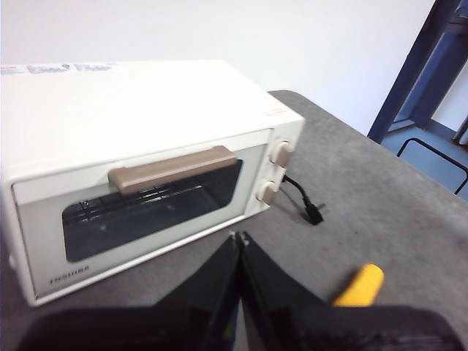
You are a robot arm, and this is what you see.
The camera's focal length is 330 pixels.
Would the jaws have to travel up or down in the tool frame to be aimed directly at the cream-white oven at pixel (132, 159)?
down
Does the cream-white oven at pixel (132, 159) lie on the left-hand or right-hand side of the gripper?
left
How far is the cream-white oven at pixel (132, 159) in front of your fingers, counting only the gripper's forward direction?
about 19.7 cm
